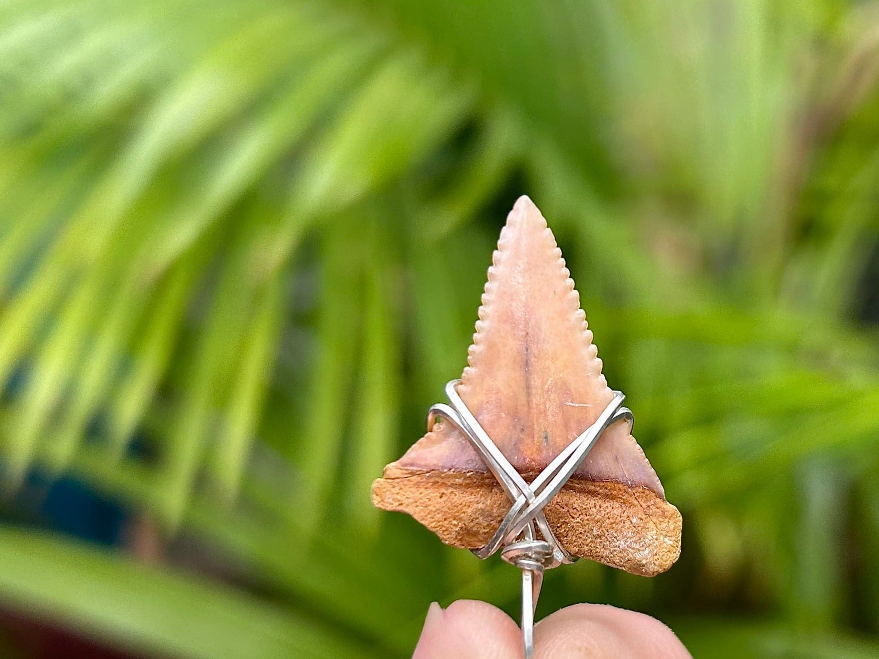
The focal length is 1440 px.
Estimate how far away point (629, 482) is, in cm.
13.2
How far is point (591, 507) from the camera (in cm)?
13.3
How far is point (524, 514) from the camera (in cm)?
12.9
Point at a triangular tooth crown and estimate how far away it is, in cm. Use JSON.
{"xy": [532, 370], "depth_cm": 13.0}
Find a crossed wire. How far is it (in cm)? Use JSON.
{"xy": [529, 499], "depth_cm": 12.8}
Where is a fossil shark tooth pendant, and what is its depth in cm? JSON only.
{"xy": [536, 436], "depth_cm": 13.0}
